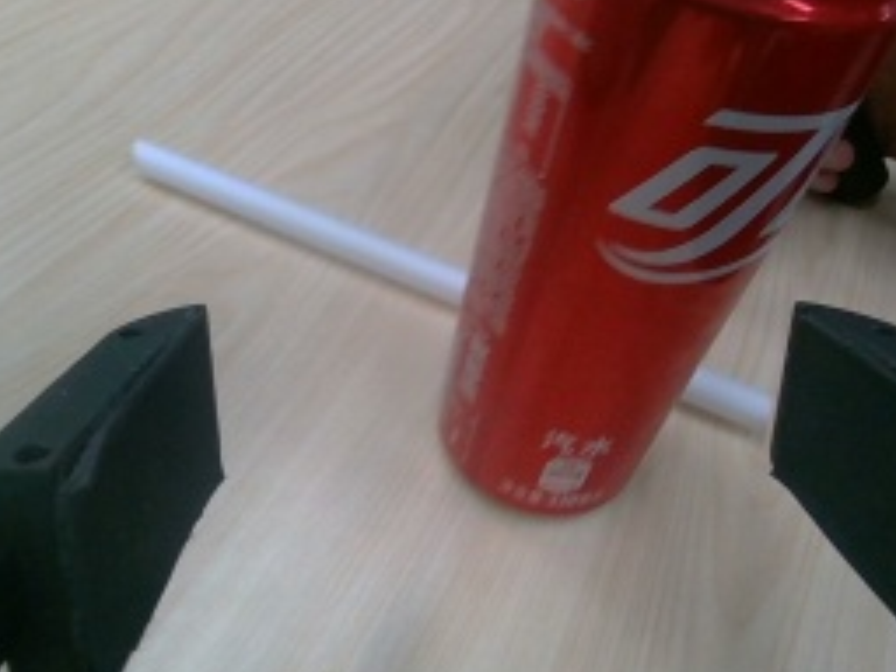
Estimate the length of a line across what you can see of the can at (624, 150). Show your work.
Real span ≈ 5.3 cm
Edges: (519, 88), (772, 238)
Span in the image = √((772 - 519)² + (238 - 88)²) = 294 px
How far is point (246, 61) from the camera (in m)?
0.337
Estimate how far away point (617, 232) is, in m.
0.133
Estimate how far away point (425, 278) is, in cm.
24.8
